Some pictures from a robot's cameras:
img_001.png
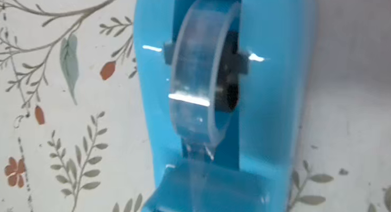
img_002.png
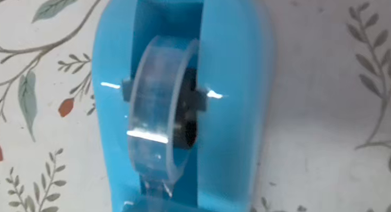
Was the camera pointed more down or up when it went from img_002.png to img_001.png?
down
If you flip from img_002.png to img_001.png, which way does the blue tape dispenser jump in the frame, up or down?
up
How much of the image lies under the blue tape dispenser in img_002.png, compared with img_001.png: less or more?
less
